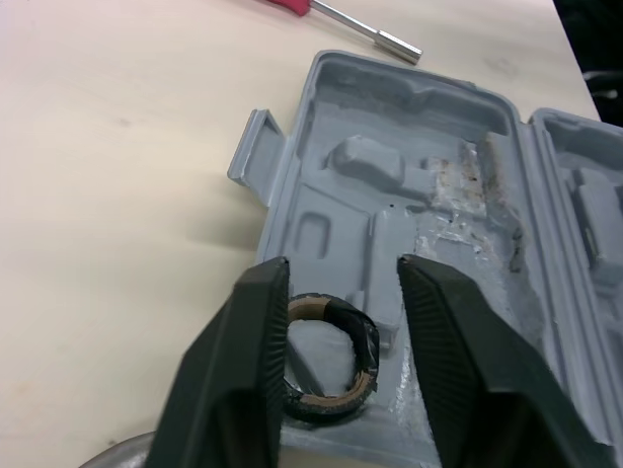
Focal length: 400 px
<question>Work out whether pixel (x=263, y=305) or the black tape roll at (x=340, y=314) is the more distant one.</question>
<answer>The black tape roll at (x=340, y=314).</answer>
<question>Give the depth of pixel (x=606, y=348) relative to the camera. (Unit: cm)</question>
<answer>Approx. 14.7 cm.</answer>
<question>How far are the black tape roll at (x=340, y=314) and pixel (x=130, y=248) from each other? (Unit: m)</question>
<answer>Approx. 0.088 m.</answer>
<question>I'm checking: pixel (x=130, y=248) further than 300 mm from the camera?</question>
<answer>No.</answer>
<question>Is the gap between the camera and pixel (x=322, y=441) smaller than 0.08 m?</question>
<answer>No.</answer>
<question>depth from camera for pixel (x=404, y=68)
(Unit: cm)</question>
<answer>Approx. 22.5 cm.</answer>
